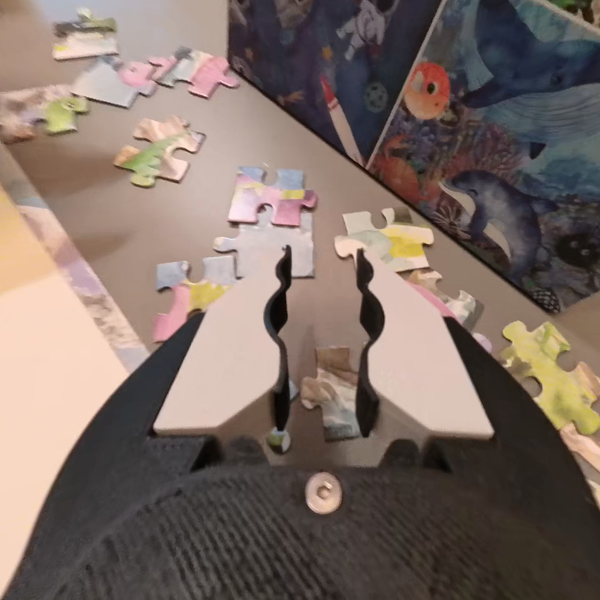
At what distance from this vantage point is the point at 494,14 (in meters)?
0.12

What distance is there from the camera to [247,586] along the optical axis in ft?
0.15

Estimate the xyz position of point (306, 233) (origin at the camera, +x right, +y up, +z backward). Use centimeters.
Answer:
(0.5, 4.4, -19.7)

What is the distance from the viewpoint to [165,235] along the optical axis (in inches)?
7.81

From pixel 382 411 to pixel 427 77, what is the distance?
0.566 feet

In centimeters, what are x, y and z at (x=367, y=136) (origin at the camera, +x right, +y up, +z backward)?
(4.6, 11.0, -19.5)

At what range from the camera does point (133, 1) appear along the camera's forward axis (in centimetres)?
27.2

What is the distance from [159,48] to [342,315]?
0.27 metres

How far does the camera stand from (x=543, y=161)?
13.7 centimetres

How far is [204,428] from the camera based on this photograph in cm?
6.7

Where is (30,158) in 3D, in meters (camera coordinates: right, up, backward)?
(-0.178, 0.096, -0.217)

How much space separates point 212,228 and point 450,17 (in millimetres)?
168

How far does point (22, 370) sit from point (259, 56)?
0.24 m

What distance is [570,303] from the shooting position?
0.16 m

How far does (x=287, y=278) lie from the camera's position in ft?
0.41

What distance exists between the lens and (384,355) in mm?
79

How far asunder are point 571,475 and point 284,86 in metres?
0.26

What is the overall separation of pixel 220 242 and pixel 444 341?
0.15 metres
